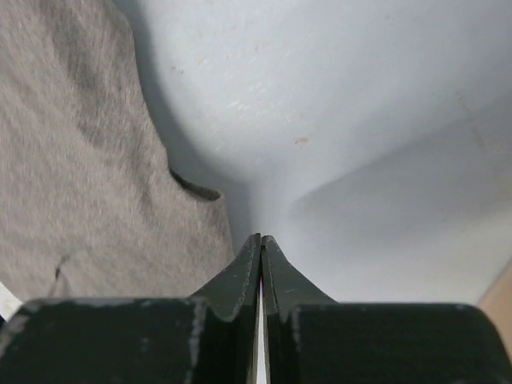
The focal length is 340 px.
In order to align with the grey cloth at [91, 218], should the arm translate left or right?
left
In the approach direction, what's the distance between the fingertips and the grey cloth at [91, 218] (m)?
0.052
